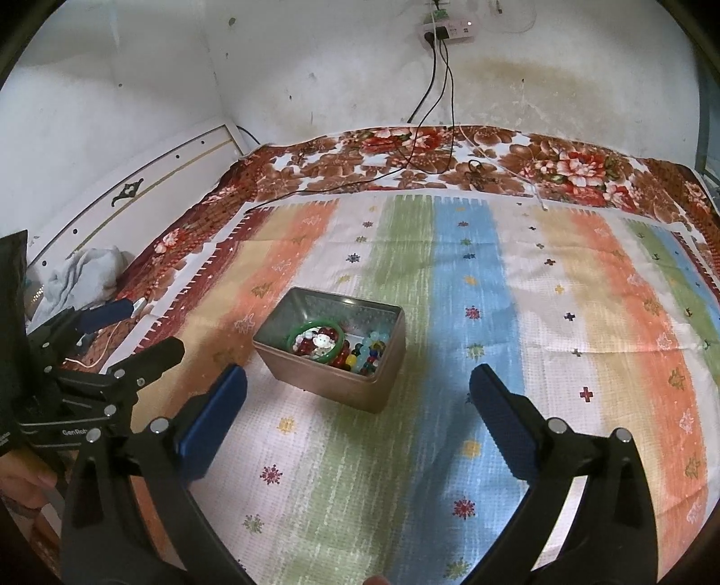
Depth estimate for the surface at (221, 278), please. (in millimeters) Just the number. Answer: 497
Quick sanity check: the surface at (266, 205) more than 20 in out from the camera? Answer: yes
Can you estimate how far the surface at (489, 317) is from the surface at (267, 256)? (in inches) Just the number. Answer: 16.1
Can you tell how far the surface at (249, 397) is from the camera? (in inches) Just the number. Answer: 11.6
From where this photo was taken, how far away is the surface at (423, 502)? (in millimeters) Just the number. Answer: 187
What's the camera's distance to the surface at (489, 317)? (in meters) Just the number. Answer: 0.326
